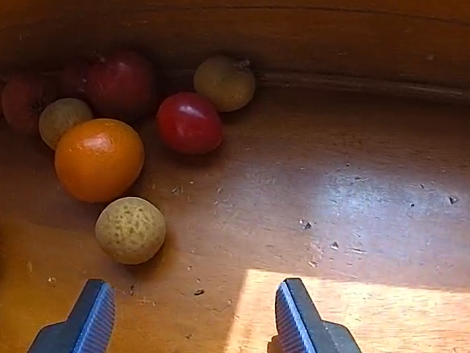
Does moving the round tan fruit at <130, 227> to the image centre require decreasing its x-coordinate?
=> no
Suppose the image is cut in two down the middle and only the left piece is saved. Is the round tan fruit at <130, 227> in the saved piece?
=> yes
